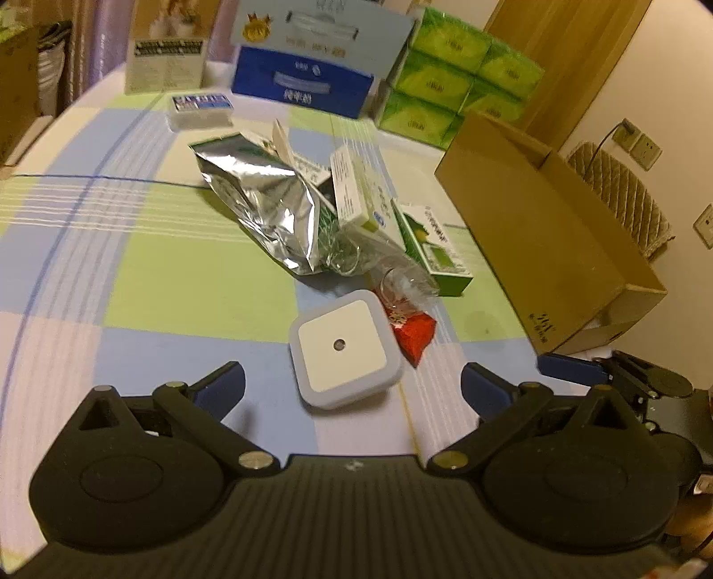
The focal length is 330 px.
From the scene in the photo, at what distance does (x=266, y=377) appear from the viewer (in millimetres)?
212

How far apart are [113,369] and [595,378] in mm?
332

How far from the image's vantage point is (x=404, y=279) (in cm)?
25.6

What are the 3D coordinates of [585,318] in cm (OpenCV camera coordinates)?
(22.8, 3.4, 26.8)

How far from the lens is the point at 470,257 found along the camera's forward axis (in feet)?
1.32

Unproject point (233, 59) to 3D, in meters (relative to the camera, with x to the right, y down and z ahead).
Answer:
(-0.252, -0.473, 0.548)

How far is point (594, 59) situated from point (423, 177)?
835 mm

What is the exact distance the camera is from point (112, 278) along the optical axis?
8.22 inches

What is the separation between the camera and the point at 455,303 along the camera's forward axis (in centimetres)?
33.1

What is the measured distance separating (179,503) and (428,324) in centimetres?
24.7

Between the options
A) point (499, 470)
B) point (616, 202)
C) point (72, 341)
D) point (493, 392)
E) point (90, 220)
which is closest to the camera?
point (499, 470)

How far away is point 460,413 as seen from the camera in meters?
0.24

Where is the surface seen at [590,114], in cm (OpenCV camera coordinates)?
(79.0, -56.9, 79.3)

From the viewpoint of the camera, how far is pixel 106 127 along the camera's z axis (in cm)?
31.0

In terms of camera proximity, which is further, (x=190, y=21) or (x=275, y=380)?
(x=190, y=21)

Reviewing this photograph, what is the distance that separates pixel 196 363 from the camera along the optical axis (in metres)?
0.20

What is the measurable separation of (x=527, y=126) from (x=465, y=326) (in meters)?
0.86

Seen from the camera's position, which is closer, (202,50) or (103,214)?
(103,214)

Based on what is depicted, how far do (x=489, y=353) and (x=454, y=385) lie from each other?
0.215 feet

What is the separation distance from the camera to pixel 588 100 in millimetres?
766

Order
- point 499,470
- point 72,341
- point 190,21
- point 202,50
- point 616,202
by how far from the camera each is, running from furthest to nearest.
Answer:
point 616,202 → point 202,50 → point 190,21 → point 72,341 → point 499,470

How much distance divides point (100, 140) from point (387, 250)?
14.77 inches
